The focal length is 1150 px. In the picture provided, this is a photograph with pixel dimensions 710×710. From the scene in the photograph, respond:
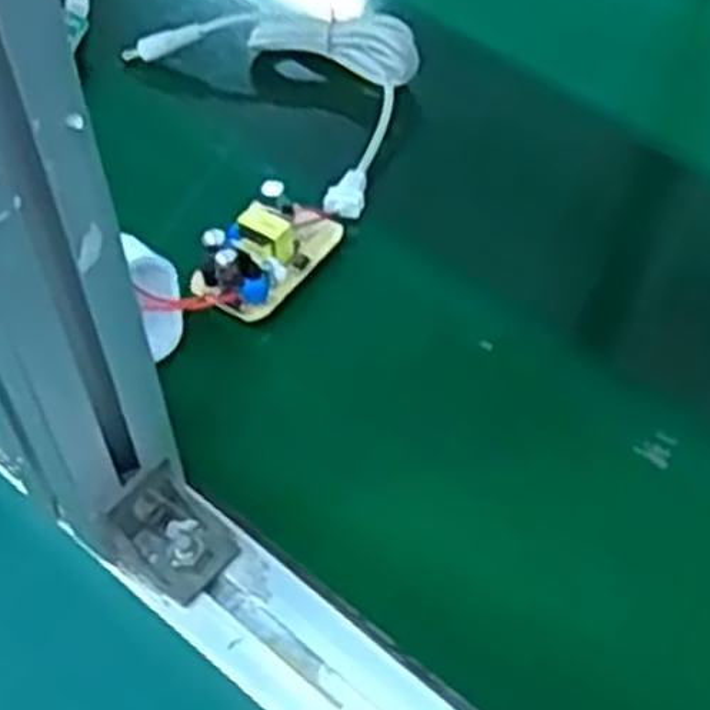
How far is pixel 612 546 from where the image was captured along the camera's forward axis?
0.522m

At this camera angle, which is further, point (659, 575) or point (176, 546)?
point (659, 575)

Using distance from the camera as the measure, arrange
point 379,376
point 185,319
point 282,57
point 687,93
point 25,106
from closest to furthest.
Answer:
point 25,106 → point 185,319 → point 379,376 → point 282,57 → point 687,93

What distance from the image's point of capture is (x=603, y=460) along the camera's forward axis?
521 mm

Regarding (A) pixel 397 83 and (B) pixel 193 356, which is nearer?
(B) pixel 193 356

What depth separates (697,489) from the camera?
519mm

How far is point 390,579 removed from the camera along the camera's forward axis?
1.656ft

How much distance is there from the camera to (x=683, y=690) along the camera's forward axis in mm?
502

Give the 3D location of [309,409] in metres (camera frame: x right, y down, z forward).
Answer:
(-0.019, 0.023, 0.482)

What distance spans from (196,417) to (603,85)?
34.9 cm

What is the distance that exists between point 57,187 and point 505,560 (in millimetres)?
315

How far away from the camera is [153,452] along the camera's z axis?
0.367 metres

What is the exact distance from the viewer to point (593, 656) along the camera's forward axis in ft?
1.683

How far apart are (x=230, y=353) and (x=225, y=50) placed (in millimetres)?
168

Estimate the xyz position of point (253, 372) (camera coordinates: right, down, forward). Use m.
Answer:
(-0.041, 0.007, 0.464)

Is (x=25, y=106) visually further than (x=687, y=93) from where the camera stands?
No

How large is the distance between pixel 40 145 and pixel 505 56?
1.570 ft

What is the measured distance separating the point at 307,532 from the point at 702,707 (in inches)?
7.55

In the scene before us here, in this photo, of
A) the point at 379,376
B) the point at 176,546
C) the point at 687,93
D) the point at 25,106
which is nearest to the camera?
the point at 25,106

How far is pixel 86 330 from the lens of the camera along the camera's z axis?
31.0 centimetres

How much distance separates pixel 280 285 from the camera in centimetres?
45.2

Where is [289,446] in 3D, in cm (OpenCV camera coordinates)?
(-2.8, 3.9, 48.1)

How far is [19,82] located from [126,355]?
0.105 metres
